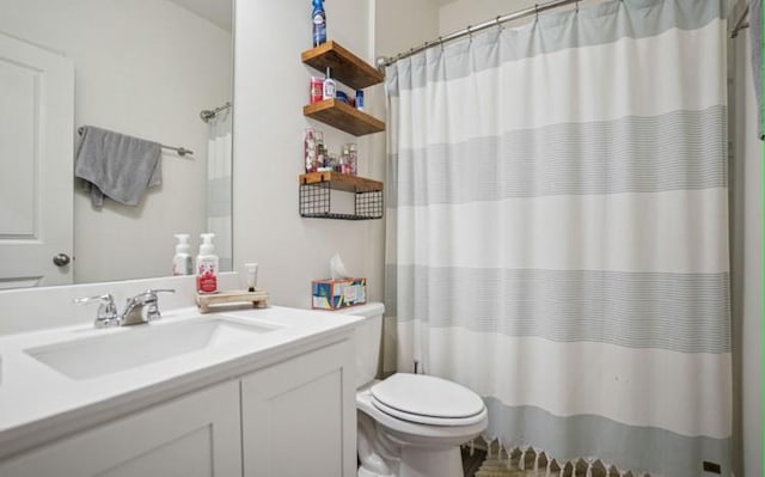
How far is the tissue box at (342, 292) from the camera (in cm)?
146.5
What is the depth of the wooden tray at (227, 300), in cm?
104.5
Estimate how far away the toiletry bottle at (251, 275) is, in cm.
114.3
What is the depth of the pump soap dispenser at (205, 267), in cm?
105.2
